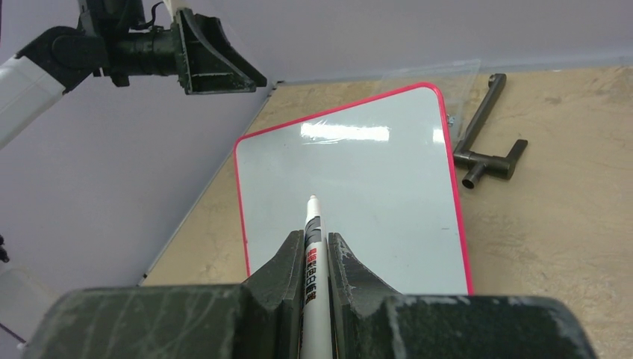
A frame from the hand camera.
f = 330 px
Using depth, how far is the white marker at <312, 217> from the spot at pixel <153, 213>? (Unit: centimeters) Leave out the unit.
79
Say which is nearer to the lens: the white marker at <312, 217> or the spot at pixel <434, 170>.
white marker at <312, 217>
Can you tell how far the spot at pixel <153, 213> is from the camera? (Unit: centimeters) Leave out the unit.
82
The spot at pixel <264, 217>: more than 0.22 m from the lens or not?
yep
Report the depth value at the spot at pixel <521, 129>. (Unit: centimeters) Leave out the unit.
50
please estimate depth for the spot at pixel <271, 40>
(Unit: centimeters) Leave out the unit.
87
